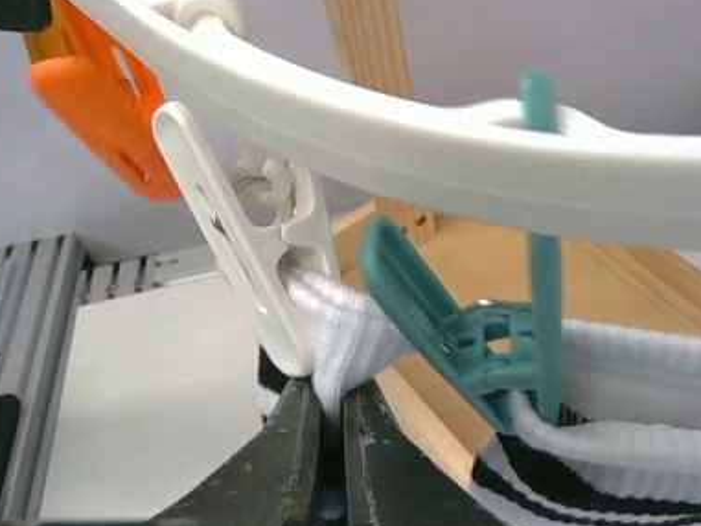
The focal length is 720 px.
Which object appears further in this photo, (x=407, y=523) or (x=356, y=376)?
(x=356, y=376)

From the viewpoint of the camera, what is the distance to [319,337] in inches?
5.02

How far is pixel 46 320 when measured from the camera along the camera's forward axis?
2.269ft

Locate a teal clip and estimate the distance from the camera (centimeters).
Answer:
[494, 330], 12.0 centimeters

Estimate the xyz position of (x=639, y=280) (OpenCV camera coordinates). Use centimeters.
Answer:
(22.8, 1.4, 56.5)

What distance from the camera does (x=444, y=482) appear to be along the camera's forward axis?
0.089 m

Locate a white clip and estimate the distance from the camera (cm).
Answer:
(249, 238), 12.3 cm

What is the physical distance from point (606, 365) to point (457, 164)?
0.171 ft

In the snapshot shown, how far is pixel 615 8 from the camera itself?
0.646 metres

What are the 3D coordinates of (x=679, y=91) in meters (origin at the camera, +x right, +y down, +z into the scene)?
(0.326, -0.170, 0.713)

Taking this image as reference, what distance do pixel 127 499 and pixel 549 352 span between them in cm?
50.4

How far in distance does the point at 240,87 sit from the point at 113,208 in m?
0.700

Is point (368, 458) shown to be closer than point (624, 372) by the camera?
Yes

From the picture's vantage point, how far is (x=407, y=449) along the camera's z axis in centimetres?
10.0

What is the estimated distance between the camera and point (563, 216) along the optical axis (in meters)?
0.083

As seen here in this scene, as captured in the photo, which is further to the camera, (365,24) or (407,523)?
(365,24)

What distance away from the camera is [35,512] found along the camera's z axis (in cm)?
55.3

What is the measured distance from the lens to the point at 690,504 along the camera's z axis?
4.59 inches

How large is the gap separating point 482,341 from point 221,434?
48.0 cm
